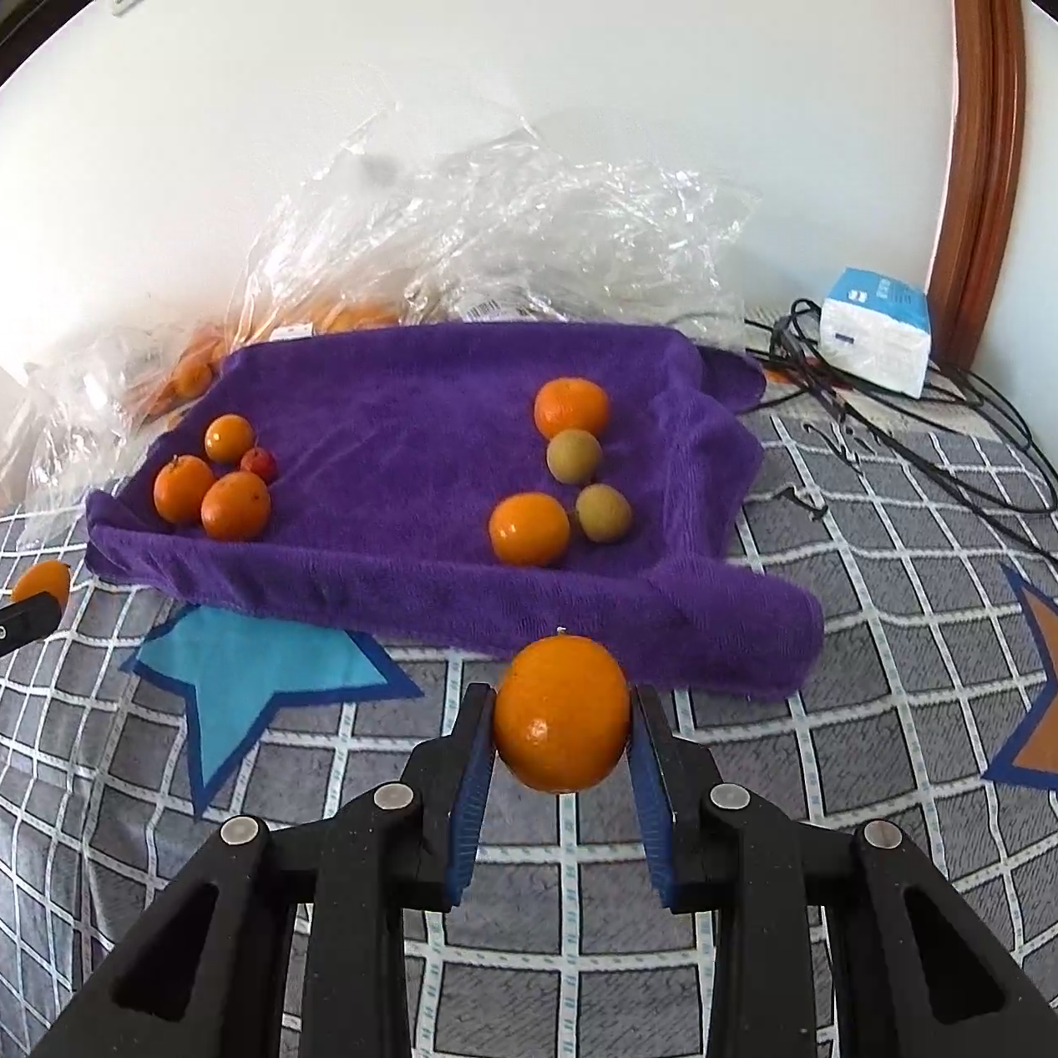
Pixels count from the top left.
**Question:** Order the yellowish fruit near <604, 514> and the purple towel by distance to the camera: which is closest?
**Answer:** the yellowish fruit

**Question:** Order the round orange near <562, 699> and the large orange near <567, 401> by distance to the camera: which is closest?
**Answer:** the round orange

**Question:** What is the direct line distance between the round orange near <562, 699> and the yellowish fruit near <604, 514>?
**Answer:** around 122 mm

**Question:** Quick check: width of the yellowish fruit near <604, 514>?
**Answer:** around 26 mm

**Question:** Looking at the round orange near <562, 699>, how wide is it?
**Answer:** around 29 mm

